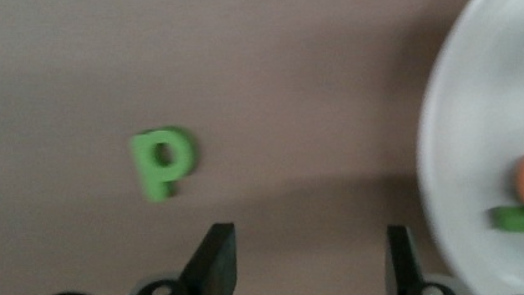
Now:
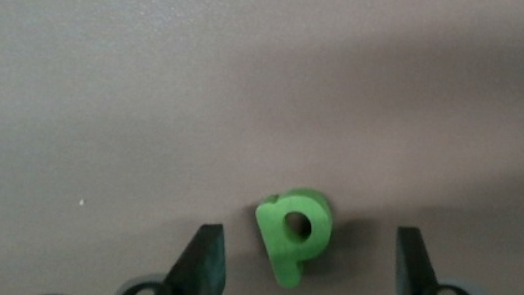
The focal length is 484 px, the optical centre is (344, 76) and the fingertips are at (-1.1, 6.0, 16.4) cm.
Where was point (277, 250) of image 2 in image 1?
[145, 172]
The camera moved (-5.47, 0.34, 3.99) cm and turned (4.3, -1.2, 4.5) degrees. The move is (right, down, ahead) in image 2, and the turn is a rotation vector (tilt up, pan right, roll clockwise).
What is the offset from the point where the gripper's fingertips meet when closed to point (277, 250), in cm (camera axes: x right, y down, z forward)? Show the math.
Match in image 1: (145, 172)
Lens distortion: small
Corrected for the turn = (145, 172) rotated by (-4.3, 1.2, -4.5) degrees = (163, 225)
Shift in x = 163 - 277 = -114 px
Pixels from centre = 163 - 344 = -181 px
Depth = (focal length * move right - pixels from centre * move ahead) / shift = (484 * (-5.47) - (-181) * 3.99) / (-114) = (-2647.48 - (-722.19)) / (-114) = -1925.29 / (-114) = 16.9 cm
Right of the camera = (x - centre x) * depth / focal length = (277 - 344) * 16.9 / 484 = -2.3 cm
Down from the camera = (y - centre y) * depth / focal length = (250 - 76) * 16.9 / 484 = 6.1 cm
Offset = (right, down, depth) - fingertips = (-2.3, 6.1, 16.9) - (-1.1, 6.0, 16.4) = (-1.2, 0.1, 0.5) cm
Would the fingertips close on that exact spot? maybe
